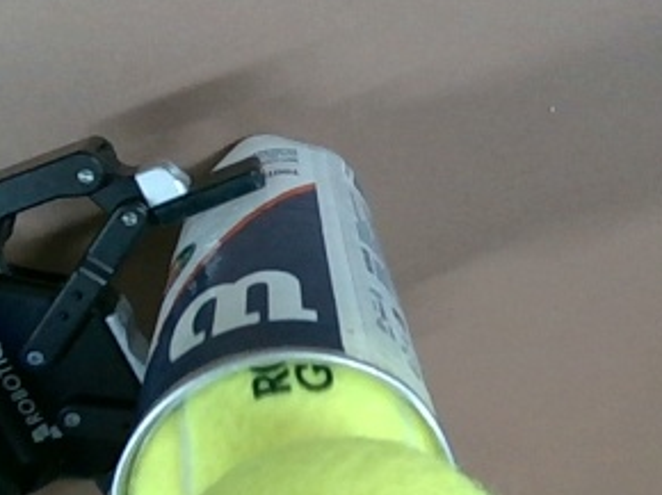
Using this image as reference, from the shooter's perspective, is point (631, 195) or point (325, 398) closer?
point (325, 398)

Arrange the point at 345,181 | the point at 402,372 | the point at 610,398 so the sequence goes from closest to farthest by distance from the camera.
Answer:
the point at 402,372
the point at 345,181
the point at 610,398

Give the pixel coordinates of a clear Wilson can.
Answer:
(268, 315)

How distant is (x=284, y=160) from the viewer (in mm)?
335

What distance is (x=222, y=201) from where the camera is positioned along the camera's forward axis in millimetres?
304

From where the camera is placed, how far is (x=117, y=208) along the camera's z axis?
0.956 feet

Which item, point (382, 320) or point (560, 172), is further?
point (560, 172)

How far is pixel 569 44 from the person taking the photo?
364 millimetres

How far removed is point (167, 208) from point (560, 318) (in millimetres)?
204

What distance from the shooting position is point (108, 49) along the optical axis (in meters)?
0.35

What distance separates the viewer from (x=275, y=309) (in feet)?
0.71

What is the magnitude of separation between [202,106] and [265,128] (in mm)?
27

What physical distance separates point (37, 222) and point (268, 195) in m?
0.12

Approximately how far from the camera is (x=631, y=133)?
0.38 m

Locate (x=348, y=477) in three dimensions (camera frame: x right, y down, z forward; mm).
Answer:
(3, 34, 128)

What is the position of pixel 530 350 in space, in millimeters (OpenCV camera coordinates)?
(96, 49, 416)

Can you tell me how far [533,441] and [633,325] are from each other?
0.08m

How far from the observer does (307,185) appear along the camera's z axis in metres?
0.31
